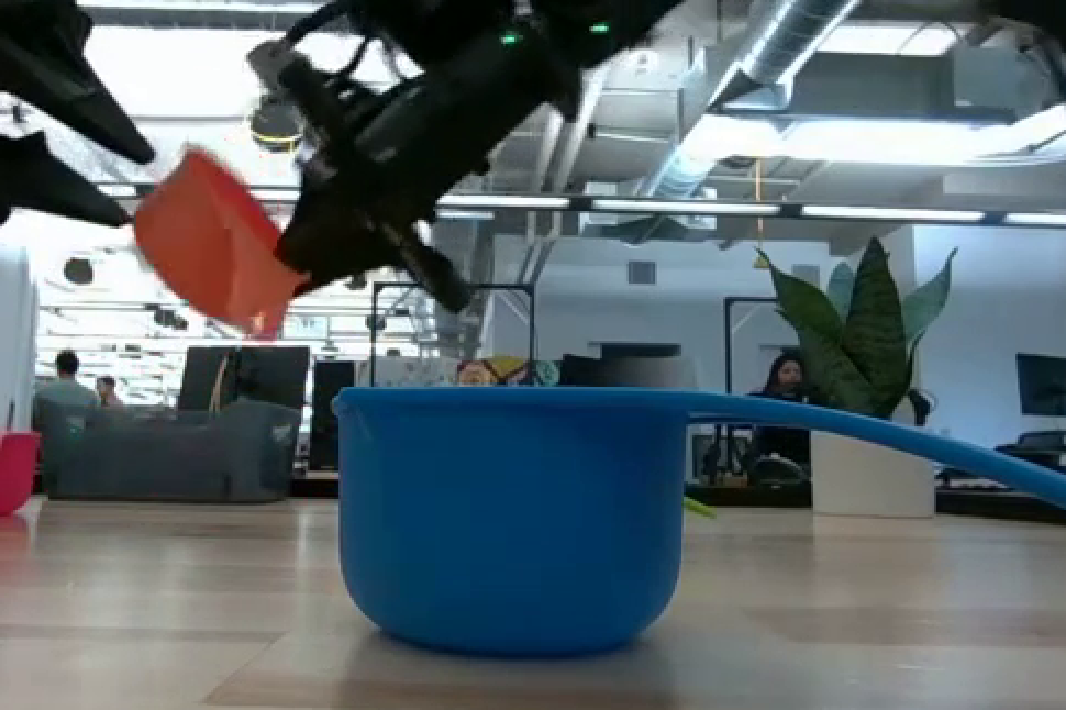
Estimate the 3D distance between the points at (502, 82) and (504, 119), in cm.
2.0
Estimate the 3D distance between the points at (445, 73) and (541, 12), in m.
0.064
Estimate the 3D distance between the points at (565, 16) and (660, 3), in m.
0.068
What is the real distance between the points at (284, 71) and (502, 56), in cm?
12.7
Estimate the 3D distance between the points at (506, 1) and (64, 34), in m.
0.236
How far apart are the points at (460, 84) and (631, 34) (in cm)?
12.1
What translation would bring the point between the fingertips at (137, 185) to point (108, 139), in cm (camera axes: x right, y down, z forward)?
-0.3, -1.4, -2.2
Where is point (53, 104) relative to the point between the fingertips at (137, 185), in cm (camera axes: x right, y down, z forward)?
-1.9, -2.5, -3.5
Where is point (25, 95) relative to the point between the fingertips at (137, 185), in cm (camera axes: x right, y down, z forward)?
-2.9, -2.7, -3.9
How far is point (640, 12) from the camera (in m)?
0.410
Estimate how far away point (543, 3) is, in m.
0.386
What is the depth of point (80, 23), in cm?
37.6
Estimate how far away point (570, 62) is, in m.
0.401
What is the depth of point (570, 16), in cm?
38.5
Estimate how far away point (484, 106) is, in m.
0.390
